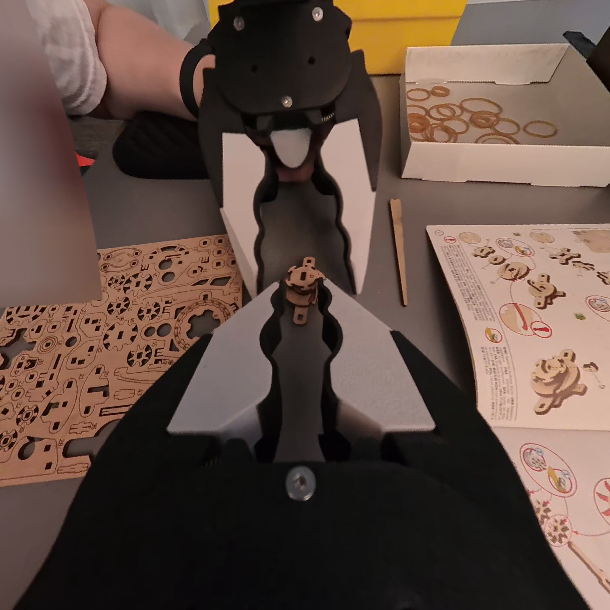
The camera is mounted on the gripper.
**Question:** what is distance between point <427, 441> and point <112, 318>
Use inches.
**Answer:** 8

**Question:** what is distance between point <587, 212> and point <506, 130>
Use inches.
**Answer:** 5

**Question:** what is distance between point <256, 154> and point <445, 131>
Use inches.
**Answer:** 9

**Question:** Estimate depth: point <256, 154>. Use inches.
**Answer:** 6

